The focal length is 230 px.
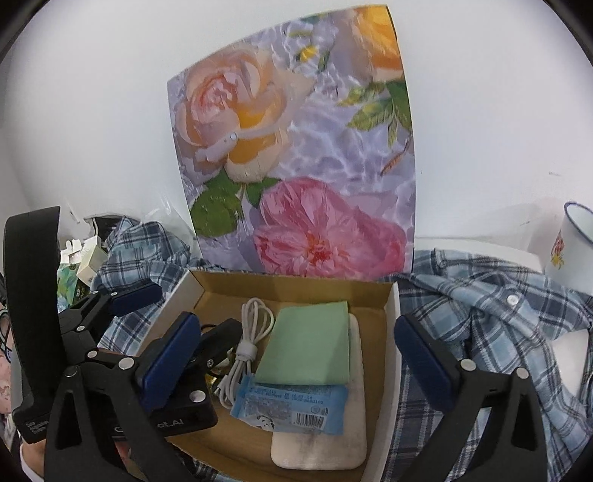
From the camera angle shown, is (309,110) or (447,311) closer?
(447,311)

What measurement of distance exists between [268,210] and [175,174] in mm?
210

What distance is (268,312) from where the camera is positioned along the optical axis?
0.233m

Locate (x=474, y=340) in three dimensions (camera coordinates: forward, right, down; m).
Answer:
(0.138, 0.149, 0.082)

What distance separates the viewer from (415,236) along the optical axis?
11.37 inches

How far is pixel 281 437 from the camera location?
0.131 m

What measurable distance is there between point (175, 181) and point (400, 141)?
1.153 feet

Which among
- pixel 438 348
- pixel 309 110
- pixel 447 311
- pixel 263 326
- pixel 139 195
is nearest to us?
pixel 438 348

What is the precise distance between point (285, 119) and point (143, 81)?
10.97 inches

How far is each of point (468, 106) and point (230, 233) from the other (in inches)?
13.10

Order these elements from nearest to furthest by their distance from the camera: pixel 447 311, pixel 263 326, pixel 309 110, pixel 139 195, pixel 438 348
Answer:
pixel 438 348, pixel 447 311, pixel 309 110, pixel 263 326, pixel 139 195

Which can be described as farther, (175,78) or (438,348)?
(175,78)

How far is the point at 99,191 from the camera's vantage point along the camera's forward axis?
46.0cm

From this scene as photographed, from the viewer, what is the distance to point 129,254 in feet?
1.056

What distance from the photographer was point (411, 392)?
5.70 inches

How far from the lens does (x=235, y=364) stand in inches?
7.14

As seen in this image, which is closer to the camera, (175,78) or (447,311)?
(447,311)

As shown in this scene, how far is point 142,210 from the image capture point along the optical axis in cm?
43.7

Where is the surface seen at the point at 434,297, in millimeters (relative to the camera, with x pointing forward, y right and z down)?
(188, 132, 53)

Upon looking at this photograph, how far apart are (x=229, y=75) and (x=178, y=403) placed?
0.290 m

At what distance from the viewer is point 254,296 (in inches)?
10.07

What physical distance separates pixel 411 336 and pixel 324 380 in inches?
3.21

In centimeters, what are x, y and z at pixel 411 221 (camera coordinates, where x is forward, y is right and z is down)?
(20.4, 11.0, -1.9)
